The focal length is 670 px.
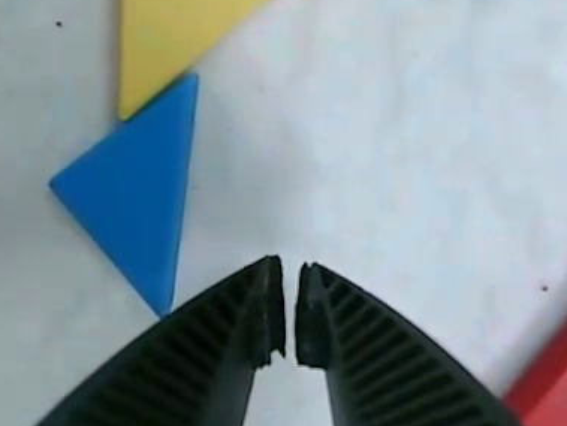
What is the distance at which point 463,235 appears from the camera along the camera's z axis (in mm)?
127

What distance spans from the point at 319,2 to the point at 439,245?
5.0cm

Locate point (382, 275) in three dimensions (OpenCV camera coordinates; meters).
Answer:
(0.019, 0.012, 0.131)

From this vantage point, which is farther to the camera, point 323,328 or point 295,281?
point 295,281

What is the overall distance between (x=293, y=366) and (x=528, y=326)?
0.157 ft

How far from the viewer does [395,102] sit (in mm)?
119

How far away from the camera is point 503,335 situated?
133 mm

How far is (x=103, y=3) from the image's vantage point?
11.8 centimetres

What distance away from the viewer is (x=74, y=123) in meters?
0.125

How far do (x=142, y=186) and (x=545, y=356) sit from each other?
0.084 metres

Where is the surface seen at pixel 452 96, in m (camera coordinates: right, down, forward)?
(0.030, -0.021, 0.118)

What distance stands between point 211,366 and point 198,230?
0.038 meters

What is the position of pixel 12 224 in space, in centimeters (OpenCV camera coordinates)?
(-5.2, 0.2, 13.3)

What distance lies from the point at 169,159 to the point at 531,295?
74mm

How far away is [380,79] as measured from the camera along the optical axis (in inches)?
4.66

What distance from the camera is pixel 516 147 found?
0.395 feet

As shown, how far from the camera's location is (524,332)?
132mm

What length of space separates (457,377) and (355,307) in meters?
0.022

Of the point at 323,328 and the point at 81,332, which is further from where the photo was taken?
the point at 81,332

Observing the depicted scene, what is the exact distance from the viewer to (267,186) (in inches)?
4.98

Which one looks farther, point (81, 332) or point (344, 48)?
point (81, 332)
